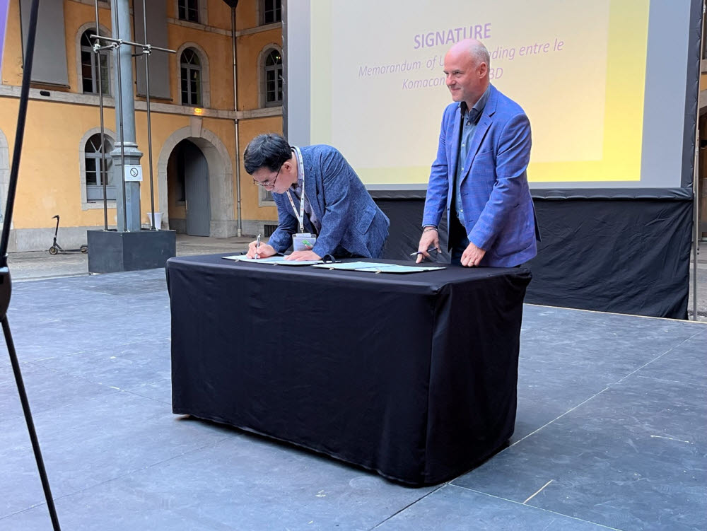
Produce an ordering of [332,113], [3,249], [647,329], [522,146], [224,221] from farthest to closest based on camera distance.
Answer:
[224,221]
[332,113]
[647,329]
[522,146]
[3,249]

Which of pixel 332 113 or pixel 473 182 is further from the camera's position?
pixel 332 113

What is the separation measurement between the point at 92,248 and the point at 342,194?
22.3 ft

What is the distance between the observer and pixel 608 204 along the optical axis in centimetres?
563

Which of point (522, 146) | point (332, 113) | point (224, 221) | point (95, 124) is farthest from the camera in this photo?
point (224, 221)

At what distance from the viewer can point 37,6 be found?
35.0 inches

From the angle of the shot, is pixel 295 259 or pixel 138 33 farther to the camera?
pixel 138 33

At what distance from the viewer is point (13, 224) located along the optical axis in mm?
12438

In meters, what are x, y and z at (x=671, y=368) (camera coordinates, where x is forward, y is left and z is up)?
(3.73, -1.86, -0.60)

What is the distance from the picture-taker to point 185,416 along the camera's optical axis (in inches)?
115

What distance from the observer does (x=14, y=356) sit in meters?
0.98

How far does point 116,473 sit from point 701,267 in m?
8.68

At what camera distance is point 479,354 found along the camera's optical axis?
2248mm

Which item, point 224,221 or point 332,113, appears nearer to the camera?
point 332,113

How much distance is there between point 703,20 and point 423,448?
15.2 feet

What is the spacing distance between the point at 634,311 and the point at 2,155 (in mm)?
12072

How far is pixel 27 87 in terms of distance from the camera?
903mm

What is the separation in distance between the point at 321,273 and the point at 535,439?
114 cm

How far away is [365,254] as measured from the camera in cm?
297

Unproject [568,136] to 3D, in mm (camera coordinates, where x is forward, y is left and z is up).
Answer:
(5676, -1911, 1146)

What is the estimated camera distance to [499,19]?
6020mm

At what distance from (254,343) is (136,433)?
68 centimetres

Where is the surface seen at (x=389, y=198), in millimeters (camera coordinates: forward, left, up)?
(7055, -403, 743)
